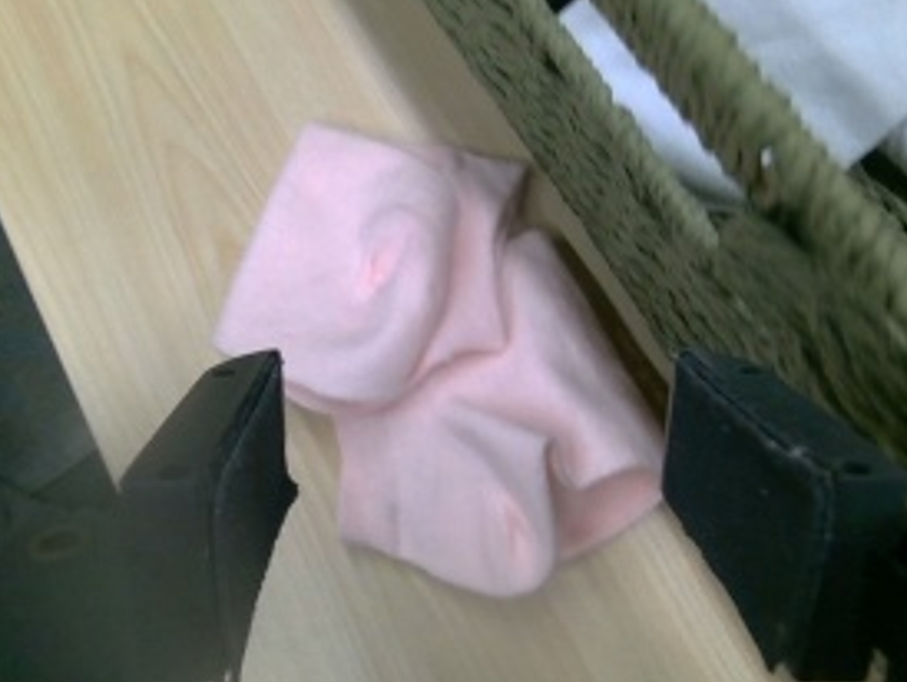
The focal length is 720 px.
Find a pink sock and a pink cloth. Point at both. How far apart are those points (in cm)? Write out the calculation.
Pink sock: at (362, 292), depth ≈ 22.6 cm
Pink cloth: at (425, 316), depth ≈ 22.3 cm
Offset across the image ≈ 2.1 cm
Depth offset = 22.6 − 22.3 = 0.3 cm
Total distance = √(offset across the image² + depth offset²) = √(2.1² + 0.3²) = 2.1 cm
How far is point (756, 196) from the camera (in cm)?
10.6
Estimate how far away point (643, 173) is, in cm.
14.7
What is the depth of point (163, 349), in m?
0.241
